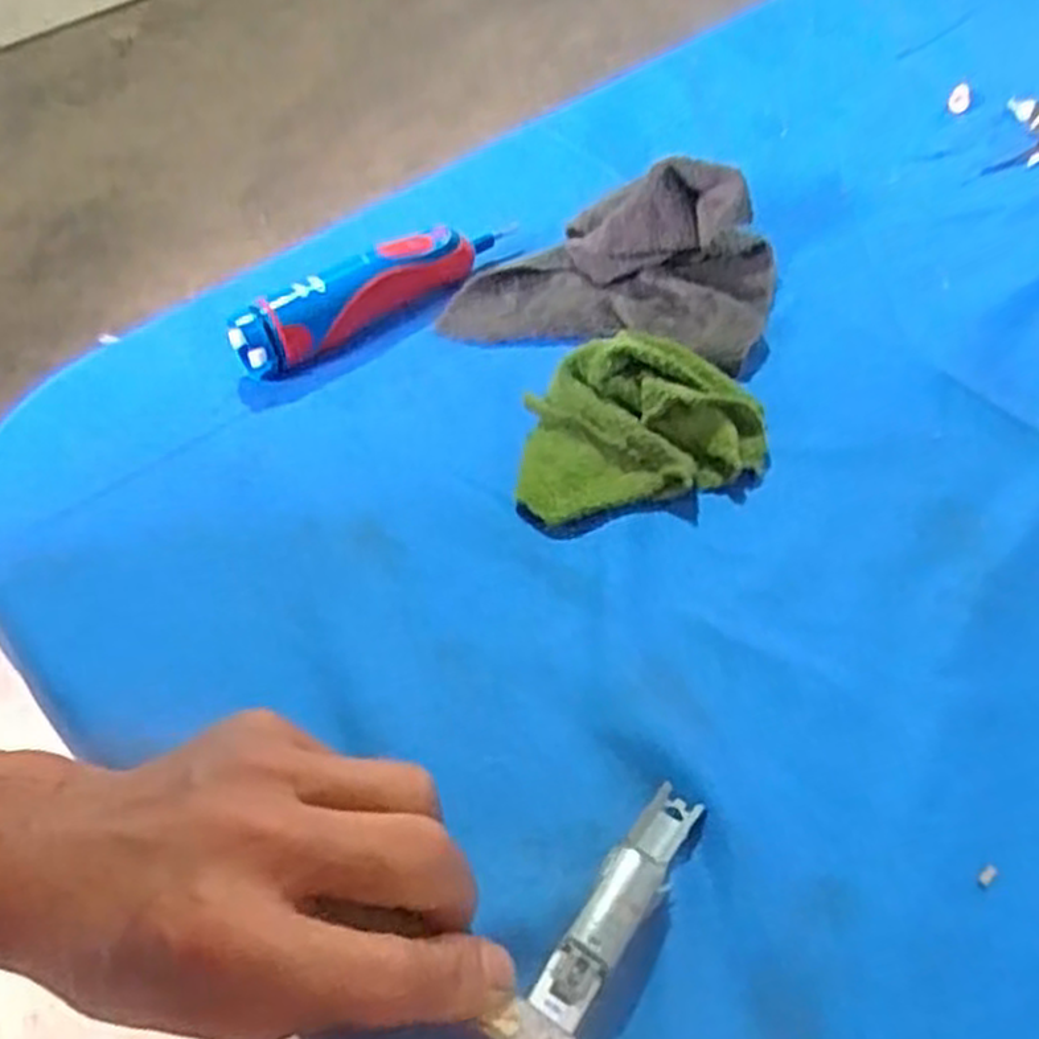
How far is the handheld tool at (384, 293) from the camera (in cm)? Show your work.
Opposite edges: (239, 361), (509, 233)
True size parallel to the image plane ≈ 14.6 cm
Size in the image = √((509 - 239)² + (361 - 233)²) = 299 px
Focal length ≈ 1000 px
Depth = focal length · true size / size in the image = 1000 · 14.6 / 299 = 48.8 cm
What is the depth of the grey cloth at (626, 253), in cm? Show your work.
Opposite edges: (453, 295), (764, 332)
True size parallel to the image plane ≈ 15.2 cm
Size in the image = √((764 - 453)² + (332 - 295)²) = 313 px
Depth = focal length · true size / size in the image = 1000 · 15.2 / 313 = 48.6 cm
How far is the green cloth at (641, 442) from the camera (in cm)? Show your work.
Opposite edges: (521, 454), (769, 454)
True size parallel to the image plane ≈ 10.5 cm
Size in the image = 769 - 521 = 248 px
Depth = focal length · true size / size in the image = 1000 · 10.5 / 248 = 42.3 cm
